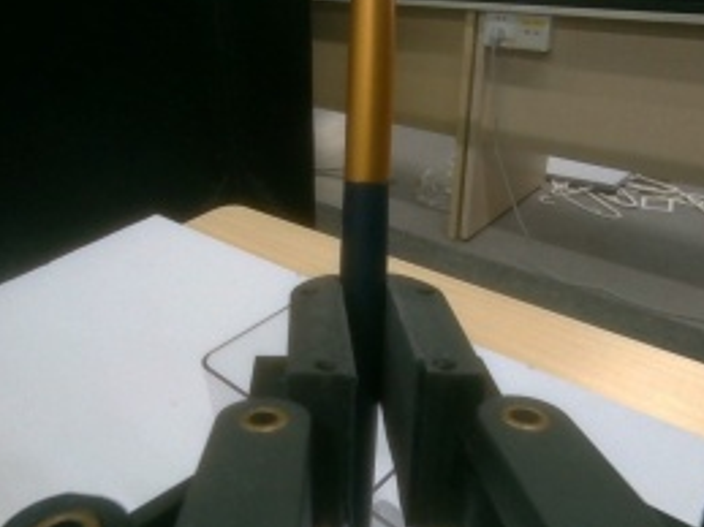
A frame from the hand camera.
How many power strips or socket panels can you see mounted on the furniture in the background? There is one, near the top right.
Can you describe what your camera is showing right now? A dark gripper holds an upright gold and dark rod above a clear, dark-rimmed item on a white-covered wooden table, with a wooden desk and a tangle of white cable on the floor behind.
Checking: how far is the spot at (365, 82) from my camera right now? 9.7 cm
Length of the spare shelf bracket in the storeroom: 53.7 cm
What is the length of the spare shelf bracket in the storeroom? 53.7 cm
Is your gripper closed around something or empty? It is closed around a slim rod.
